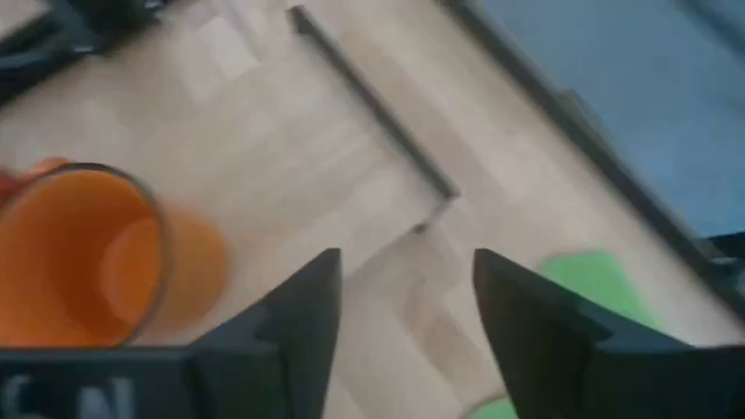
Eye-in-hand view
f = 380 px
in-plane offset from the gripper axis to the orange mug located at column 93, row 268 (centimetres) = left 20.8 and down 7.5
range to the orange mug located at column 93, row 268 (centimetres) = 26.4
